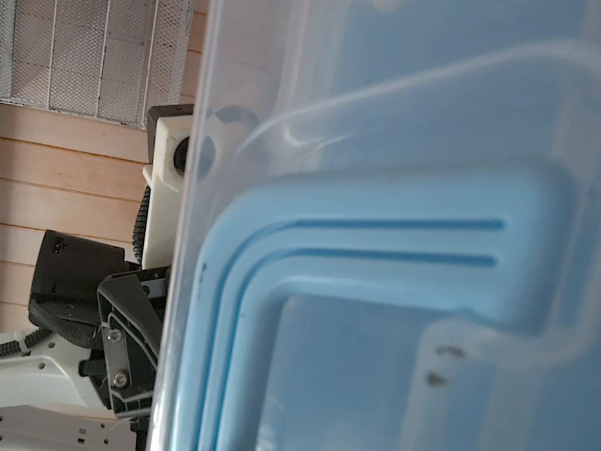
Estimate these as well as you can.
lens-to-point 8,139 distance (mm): 618
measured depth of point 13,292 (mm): 665
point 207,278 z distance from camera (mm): 73
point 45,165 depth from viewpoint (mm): 650
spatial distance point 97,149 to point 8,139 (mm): 144
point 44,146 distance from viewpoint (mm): 645
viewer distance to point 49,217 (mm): 667
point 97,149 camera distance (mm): 680
